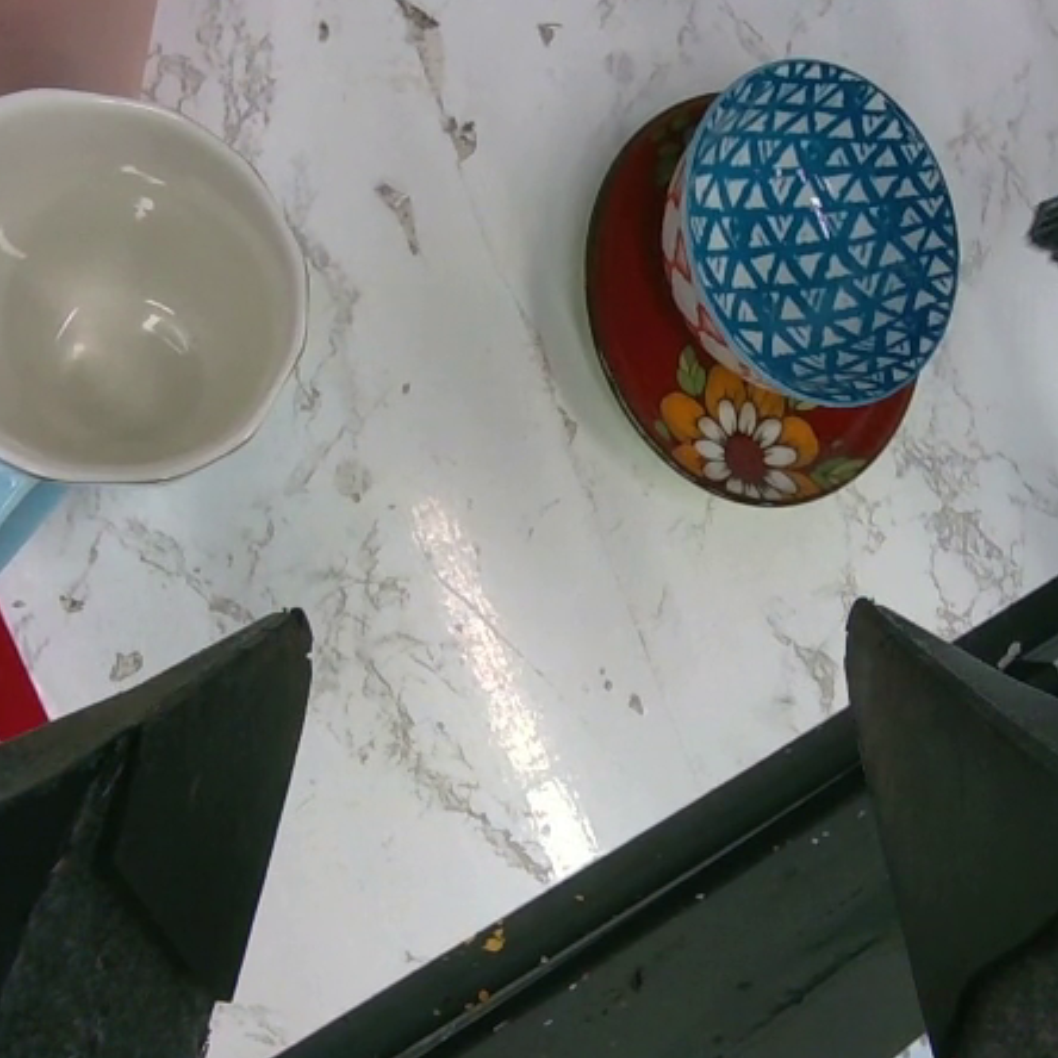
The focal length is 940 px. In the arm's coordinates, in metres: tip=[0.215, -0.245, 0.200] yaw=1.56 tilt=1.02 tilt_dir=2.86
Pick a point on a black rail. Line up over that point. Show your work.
Black rail: pixel (763, 894)
Going straight down, the gripper lands at: (363, 611)
Gap right in the image ~ 0.164 m
Gap up in the image ~ -0.117 m
Image right, in the arm's axes = (cos(yaw), sin(yaw)) = (cos(1.56), sin(1.56)) = (0.011, 1.000)
Image up, in the arm's axes = (-sin(yaw), cos(yaw)) = (-1.000, 0.011)
Move = gap right * image right + gap up * image up = 0.164 * (0.011, 1.000) + (-0.117) * (-1.000, 0.011) = (0.119, 0.163) m
New position = tip + move = (0.215, -0.245) + (0.119, 0.163) = (0.334, -0.082) m
Distance to move = sqrt(0.119**2 + 0.163**2) = 0.202 m
Lined up already (within 0.02 m)? 0.202 >= 0.02, so no
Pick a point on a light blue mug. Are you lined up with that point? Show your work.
Light blue mug: pixel (84, 299)
Going straight down, the gripper lands at: (363, 611)
Gap right in the image ~ -0.089 m
Gap up in the image ~ 0.096 m
Image right, in the arm's axes = (cos(yaw), sin(yaw)) = (cos(1.56), sin(1.56)) = (0.011, 1.000)
Image up, in the arm's axes = (-sin(yaw), cos(yaw)) = (-1.000, 0.011)
Move = gap right * image right + gap up * image up = -0.089 * (0.011, 1.000) + 0.096 * (-1.000, 0.011) = (-0.097, -0.088) m
New position = tip + move = (0.215, -0.245) + (-0.097, -0.088) = (0.118, -0.333) m
Distance to move = sqrt((-0.097)**2 + (-0.088)**2) = 0.131 m
Lined up (within 0.02 m)? 0.131 >= 0.02, so no
